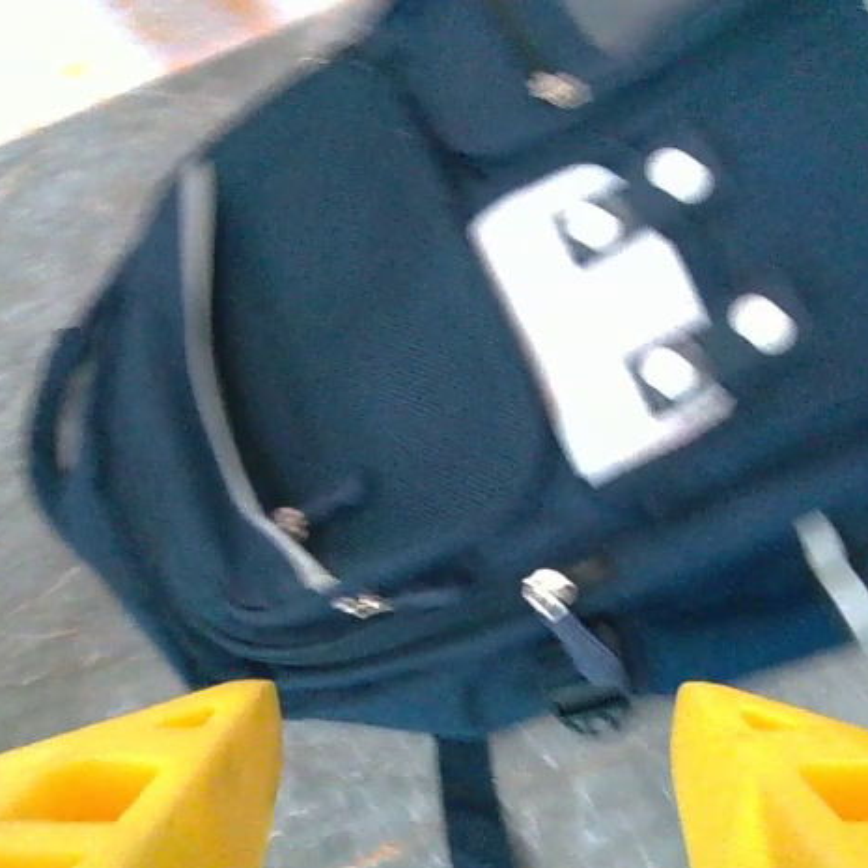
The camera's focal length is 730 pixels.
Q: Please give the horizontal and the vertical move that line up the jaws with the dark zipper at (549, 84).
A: right by 2.8 cm and up by 7.4 cm
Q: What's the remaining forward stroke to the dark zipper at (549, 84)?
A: roughly 24.1 cm
